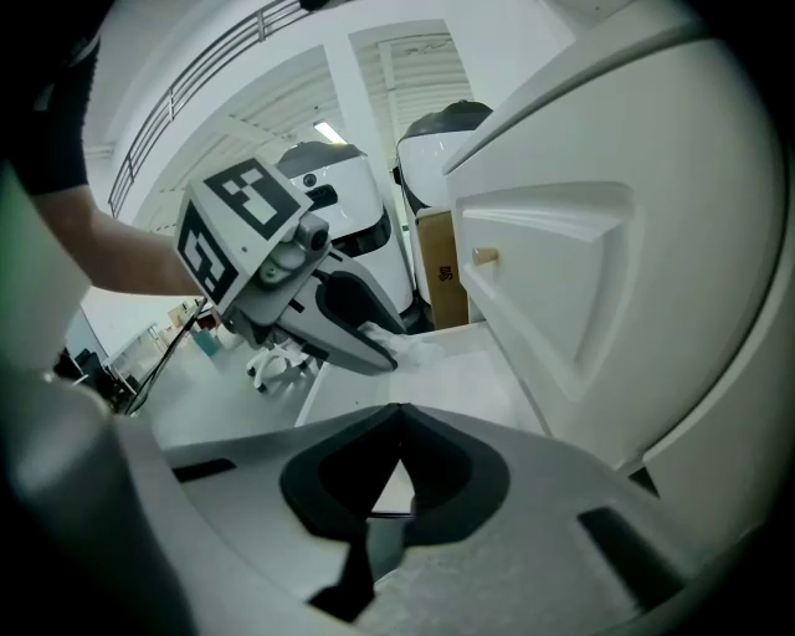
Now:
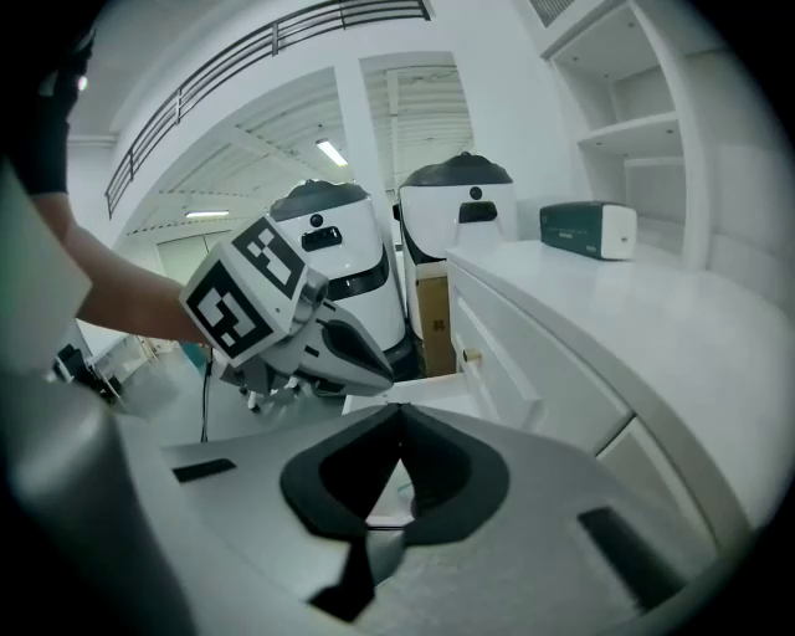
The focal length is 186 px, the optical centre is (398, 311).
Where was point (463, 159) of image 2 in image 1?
[462, 106]
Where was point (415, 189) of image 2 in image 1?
[413, 139]
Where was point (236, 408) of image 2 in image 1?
[245, 393]
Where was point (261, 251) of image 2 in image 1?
moved
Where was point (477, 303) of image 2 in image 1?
[483, 186]
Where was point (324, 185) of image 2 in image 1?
[317, 145]
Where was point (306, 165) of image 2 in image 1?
hidden
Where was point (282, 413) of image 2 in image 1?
[289, 390]
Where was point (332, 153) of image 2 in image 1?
[330, 134]
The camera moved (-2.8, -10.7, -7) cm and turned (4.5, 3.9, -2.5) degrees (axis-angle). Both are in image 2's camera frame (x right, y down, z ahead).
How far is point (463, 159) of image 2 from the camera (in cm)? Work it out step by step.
Same point in image 1: (462, 106)
Lens distortion: too large to triangulate
Depth by eye ~ 60.8 cm
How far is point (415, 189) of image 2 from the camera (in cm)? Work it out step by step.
Same point in image 1: (413, 139)
Lens distortion: too large to triangulate
Depth by eye ~ 70.1 cm
